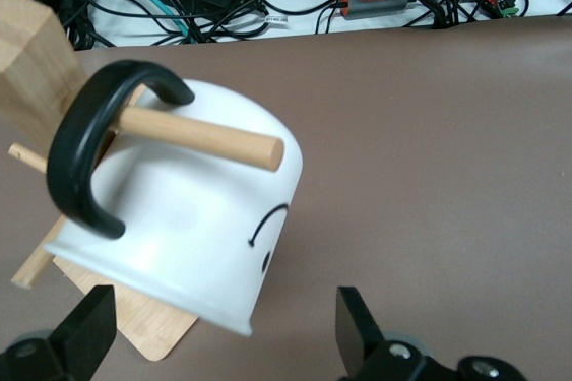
Taken left-right from the claw, the cup located at (188, 216) is located 1 cm left.
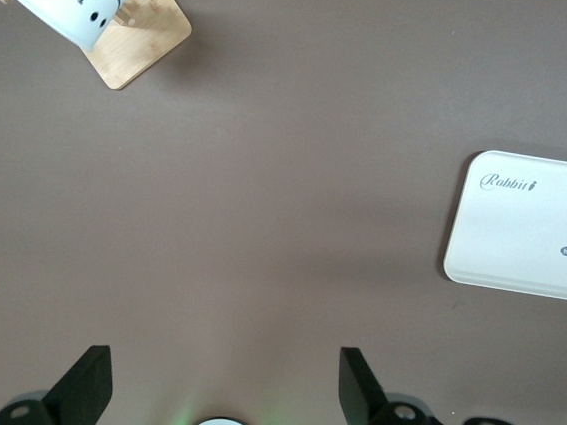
Taken left-right from the claw, the cup located at (76, 7) is located 14 cm left.
